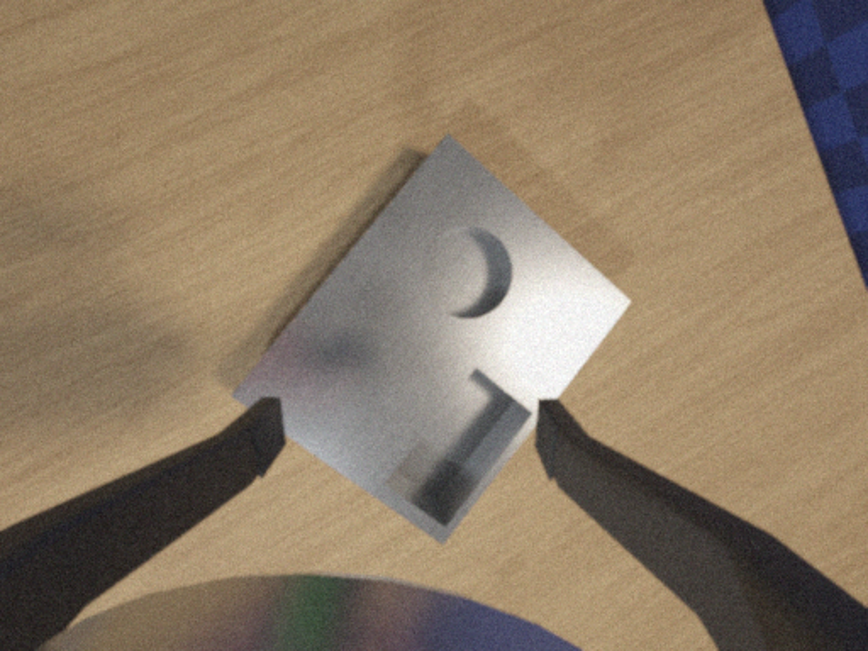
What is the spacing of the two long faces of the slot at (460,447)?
4.4 cm
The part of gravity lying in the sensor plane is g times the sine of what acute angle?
9°
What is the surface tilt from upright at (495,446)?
1°
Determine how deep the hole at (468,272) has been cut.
1.8 cm
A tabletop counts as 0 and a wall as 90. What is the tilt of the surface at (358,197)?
0°
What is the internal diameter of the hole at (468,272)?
5.0 cm
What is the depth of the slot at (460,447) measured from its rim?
3.0 cm
